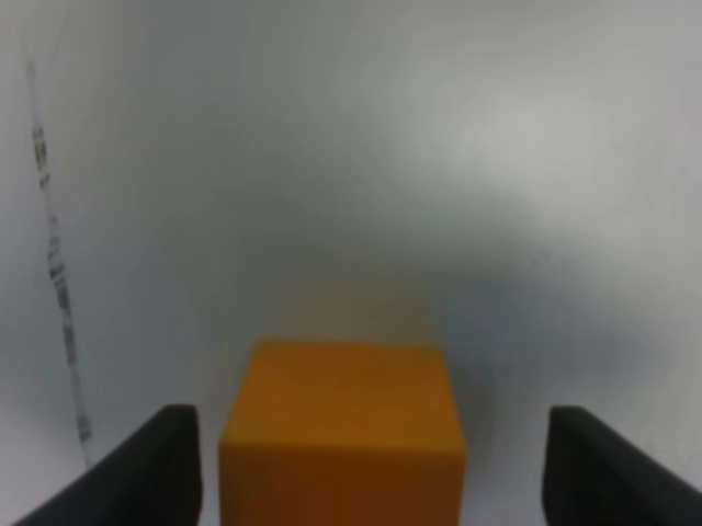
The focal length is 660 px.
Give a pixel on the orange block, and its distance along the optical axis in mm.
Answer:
(342,433), 102 mm

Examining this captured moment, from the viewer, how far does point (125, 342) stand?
135mm

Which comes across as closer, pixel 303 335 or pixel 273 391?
pixel 273 391

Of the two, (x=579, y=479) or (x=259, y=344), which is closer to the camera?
(x=579, y=479)

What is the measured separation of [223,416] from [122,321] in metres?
0.03

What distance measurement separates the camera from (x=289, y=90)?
0.12 meters

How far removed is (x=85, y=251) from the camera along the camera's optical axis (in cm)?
12.9

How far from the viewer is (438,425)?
0.11 m

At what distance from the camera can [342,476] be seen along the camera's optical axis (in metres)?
0.10

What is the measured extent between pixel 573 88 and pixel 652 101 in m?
0.01

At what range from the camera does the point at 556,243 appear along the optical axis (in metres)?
0.13

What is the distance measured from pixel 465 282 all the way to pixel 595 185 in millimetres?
31

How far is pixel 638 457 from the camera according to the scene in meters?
0.10

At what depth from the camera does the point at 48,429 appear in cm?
14.1

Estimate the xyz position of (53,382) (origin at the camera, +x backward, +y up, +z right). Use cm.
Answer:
(-13.8, -2.4, -6.2)

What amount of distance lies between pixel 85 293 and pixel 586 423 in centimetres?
9.6

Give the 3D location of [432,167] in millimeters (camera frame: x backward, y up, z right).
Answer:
(-126, 19, 14)
